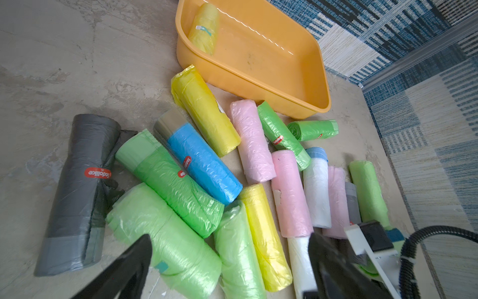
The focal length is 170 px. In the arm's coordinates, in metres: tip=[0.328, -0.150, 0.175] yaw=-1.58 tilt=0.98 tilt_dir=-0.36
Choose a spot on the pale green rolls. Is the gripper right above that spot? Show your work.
Pale green rolls: at (168, 246)
Spot straight below the gripper: (185, 233)
Gap right in the image ≈ -0.017 m
Gap up in the image ≈ -0.010 m
Image right, in the arm's axes = (cos(yaw), sin(yaw)) = (cos(-1.58), sin(-1.58)) = (-0.009, -1.000)
Image up, in the arm's axes = (-sin(yaw), cos(yaw)) = (1.000, -0.009)
Move = gap right × image right + gap up × image up = -0.017 × (-0.009, -1.000) + (-0.010) × (1.000, -0.009) = (-0.010, 0.017) m
Target = tip + move = (0.328, -0.150) + (-0.010, 0.017) = (0.318, -0.133) m
Length of the move = √((-0.010)² + 0.017²) = 0.01972 m
Lined up (within 0.02 m)? 0.01972 < 0.02, so yes
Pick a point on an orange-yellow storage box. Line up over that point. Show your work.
Orange-yellow storage box: at (271, 65)
Spot straight below the gripper: (185, 233)
Gap right in the image ≈ 0.186 m
Gap up in the image ≈ 0.360 m
Image right, in the arm's axes = (cos(yaw), sin(yaw)) = (cos(-1.58), sin(-1.58)) = (-0.009, -1.000)
Image up, in the arm's axes = (-sin(yaw), cos(yaw)) = (1.000, -0.009)
Move = gap right × image right + gap up × image up = 0.186 × (-0.009, -1.000) + 0.360 × (1.000, -0.009) = (0.358, -0.189) m
Target = tip + move = (0.328, -0.150) + (0.358, -0.189) = (0.686, -0.339) m
Length of the move = √(0.358² + (-0.189)²) = 0.405 m
Already lined up (within 0.02 m)? 0.405 ≥ 0.02, so no
